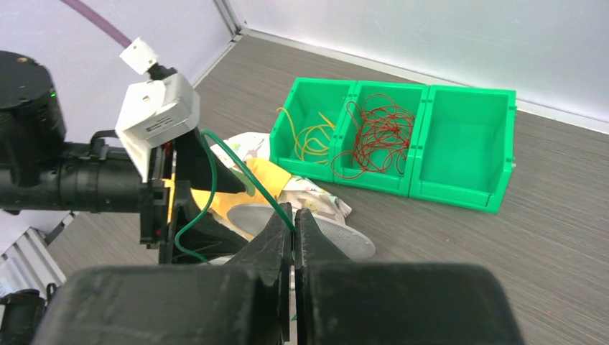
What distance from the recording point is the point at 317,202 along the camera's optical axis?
521mm

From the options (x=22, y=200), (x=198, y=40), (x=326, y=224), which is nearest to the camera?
(x=22, y=200)

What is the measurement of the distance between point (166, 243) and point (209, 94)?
59.1cm

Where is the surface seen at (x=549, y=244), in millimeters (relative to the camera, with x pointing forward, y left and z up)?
(417, -338, -92)

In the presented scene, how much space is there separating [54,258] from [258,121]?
1.712 ft

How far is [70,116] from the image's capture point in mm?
683

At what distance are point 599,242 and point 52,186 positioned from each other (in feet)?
1.990

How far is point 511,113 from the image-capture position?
1.442 ft

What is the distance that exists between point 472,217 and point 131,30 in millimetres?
797

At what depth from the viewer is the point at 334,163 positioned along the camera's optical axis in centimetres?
50.4

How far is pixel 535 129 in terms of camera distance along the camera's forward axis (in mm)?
500

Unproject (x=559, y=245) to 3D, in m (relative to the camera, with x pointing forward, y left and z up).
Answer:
(0.414, -0.348, -0.093)

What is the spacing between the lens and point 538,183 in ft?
1.503

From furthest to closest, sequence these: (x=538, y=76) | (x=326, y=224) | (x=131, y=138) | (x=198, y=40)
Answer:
(x=198, y=40), (x=538, y=76), (x=326, y=224), (x=131, y=138)

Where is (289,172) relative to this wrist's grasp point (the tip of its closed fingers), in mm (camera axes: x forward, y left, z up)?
(401, 16, 25)

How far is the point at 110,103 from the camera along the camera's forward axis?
0.738m

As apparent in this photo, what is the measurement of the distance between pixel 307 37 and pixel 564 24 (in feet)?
1.668

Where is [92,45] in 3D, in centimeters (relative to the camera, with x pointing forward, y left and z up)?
(65.8, 44.7, 28.0)

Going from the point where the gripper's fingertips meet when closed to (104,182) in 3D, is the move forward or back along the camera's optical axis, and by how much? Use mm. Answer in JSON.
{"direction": "forward", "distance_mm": 88}

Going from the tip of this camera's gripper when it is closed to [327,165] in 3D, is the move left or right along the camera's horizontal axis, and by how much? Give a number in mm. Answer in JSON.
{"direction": "right", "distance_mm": 46}

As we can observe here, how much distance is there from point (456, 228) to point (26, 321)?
2.128 ft

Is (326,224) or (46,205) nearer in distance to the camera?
(46,205)

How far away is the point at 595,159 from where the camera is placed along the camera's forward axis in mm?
452

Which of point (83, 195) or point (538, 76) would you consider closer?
point (83, 195)

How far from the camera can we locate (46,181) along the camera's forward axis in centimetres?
22.5

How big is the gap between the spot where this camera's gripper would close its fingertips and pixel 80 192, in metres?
0.186
